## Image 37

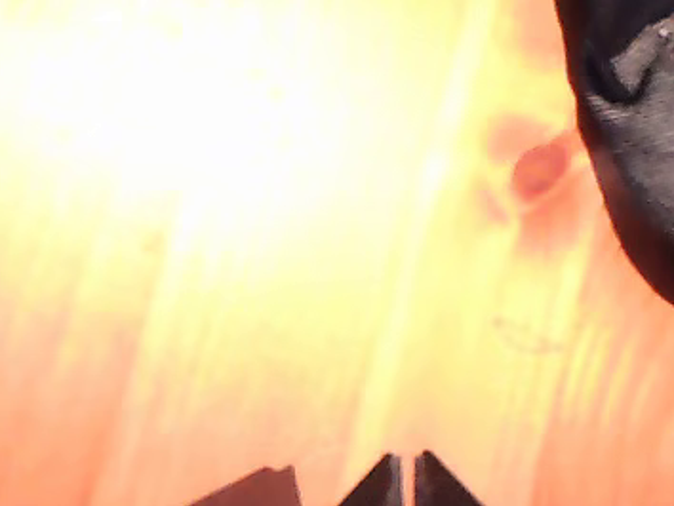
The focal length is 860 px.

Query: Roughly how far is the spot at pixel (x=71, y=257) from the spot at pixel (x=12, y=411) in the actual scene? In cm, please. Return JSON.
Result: {"value_cm": 2.9}
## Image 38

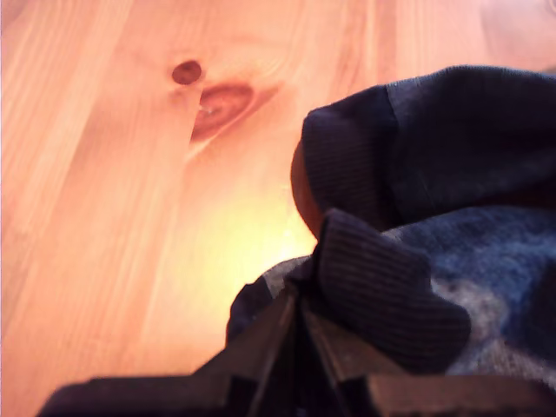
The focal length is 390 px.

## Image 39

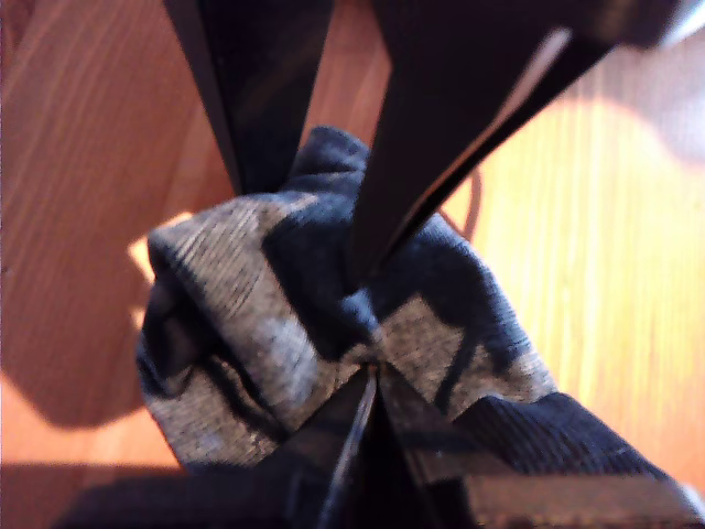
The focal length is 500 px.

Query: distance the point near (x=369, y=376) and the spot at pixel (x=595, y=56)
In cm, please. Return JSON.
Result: {"value_cm": 8.1}
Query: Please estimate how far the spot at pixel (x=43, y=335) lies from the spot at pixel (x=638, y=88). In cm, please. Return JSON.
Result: {"value_cm": 20.4}
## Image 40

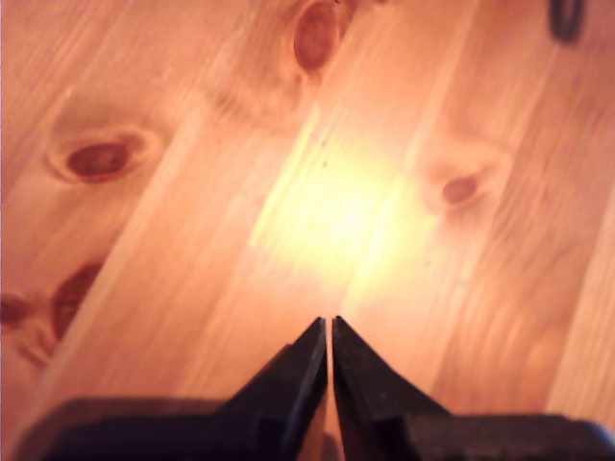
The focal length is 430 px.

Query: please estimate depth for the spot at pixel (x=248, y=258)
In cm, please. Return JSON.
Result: {"value_cm": 17.9}
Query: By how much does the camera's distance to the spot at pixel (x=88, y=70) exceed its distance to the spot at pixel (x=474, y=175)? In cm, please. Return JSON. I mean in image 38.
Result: {"value_cm": 3.9}
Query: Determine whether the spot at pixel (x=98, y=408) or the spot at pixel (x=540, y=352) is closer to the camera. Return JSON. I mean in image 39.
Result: {"value": "spot at pixel (x=98, y=408)"}
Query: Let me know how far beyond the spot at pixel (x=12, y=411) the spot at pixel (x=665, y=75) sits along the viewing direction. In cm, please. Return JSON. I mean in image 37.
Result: {"value_cm": 3.2}
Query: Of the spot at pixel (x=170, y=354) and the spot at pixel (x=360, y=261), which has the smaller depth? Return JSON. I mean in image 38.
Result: {"value": "spot at pixel (x=360, y=261)"}
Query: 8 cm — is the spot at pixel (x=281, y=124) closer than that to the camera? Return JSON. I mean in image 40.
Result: {"value": false}
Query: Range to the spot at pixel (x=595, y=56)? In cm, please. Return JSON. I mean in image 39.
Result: {"value_cm": 8.6}
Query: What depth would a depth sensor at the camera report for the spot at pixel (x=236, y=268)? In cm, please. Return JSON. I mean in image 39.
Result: {"value_cm": 10.2}
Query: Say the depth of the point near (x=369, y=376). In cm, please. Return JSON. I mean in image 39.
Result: {"value_cm": 12.1}
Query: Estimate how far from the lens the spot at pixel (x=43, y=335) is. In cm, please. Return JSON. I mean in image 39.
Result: {"value_cm": 12.0}
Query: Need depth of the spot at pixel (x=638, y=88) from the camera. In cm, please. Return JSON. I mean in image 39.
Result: {"value_cm": 18.1}
